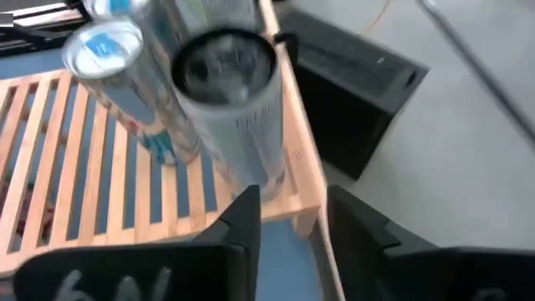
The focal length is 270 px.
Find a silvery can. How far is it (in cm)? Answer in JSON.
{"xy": [109, 59], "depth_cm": 17.1}
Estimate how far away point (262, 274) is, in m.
0.381
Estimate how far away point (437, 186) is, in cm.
126.8
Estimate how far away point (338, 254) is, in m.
0.089
